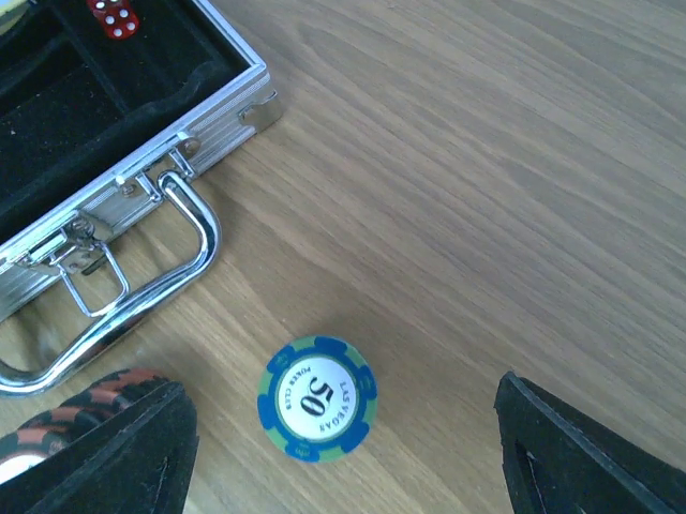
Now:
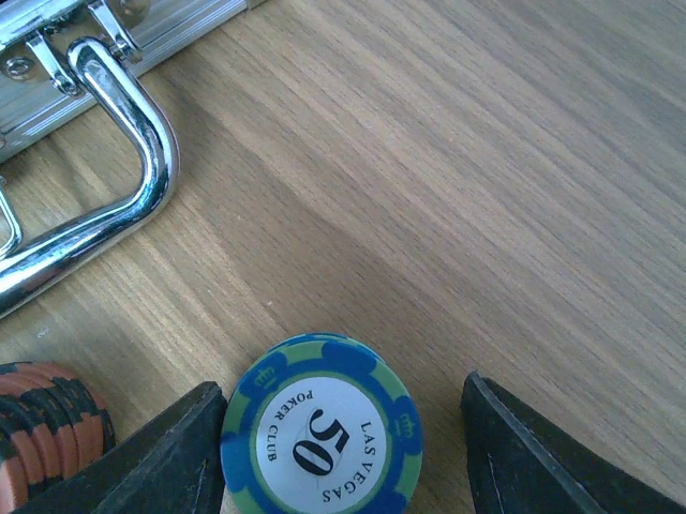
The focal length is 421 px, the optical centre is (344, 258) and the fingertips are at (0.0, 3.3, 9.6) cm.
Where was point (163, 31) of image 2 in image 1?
[206, 155]
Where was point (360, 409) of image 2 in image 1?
[339, 375]
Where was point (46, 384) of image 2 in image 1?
[139, 383]
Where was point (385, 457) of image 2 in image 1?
[355, 402]
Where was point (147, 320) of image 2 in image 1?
[206, 338]
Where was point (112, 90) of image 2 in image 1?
[182, 198]
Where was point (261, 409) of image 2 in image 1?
[280, 379]
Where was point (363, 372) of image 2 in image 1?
[340, 353]
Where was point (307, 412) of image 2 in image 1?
[308, 379]
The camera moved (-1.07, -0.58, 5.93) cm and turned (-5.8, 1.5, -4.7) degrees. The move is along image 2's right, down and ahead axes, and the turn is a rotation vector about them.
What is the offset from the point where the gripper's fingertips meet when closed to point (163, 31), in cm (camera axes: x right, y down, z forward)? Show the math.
In image 1: (206, 155)
Lens distortion: small
Without the rotation = (206, 155) rotated by (5.8, -1.5, 4.7) degrees = (200, 95)
Shift in y = 95 - 31 = 64 px
Pixels from centre = 95 - 258 = -163 px
Depth = (focal length · move down - pixels from centre · move ahead) / shift = (421 · (-0.58) - (-163) · 5.93) / 64 = (-244.18 - (-966.59)) / 64 = 722.41 / 64 = 11.3 cm
Right of the camera = (x - centre x) · depth / focal length = (163 - 344) · 11.3 / 421 = -4.9 cm
Down from the camera = (y - centre y) · depth / focal length = (31 - 258) · 11.3 / 421 = -6.1 cm
From the fingertips = (right, down, depth) - fingertips = (-4.9, -6.1, 11.3) - (0.0, 3.3, 9.6) = (-4.9, -9.4, 1.7) cm
Would the fingertips close on that exact spot? no
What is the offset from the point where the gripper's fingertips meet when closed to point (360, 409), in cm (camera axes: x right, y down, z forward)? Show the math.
In image 1: (339, 375)
Lens distortion: small
Without the rotation = (339, 375) rotated by (5.8, -1.5, 4.7) degrees = (321, 329)
Shift in y = 329 - 409 = -80 px
Pixels from centre = 329 - 258 = 71 px
Depth = (focal length · move down - pixels from centre · move ahead) / shift = (421 · (-0.58) - 71 · 5.93) / (-80) = (-244.18 - 421.03) / (-80) = -665.21 / (-80) = 8.3 cm
Right of the camera = (x - centre x) · depth / focal length = (360 - 344) · 8.3 / 421 = 0.3 cm
Down from the camera = (y - centre y) · depth / focal length = (409 - 258) · 8.3 / 421 = 3.0 cm
From the fingertips = (right, down, depth) - fingertips = (0.3, 3.0, 8.3) - (0.0, 3.3, 9.6) = (0.3, -0.3, -1.3) cm
Would the fingertips close on that exact spot? yes
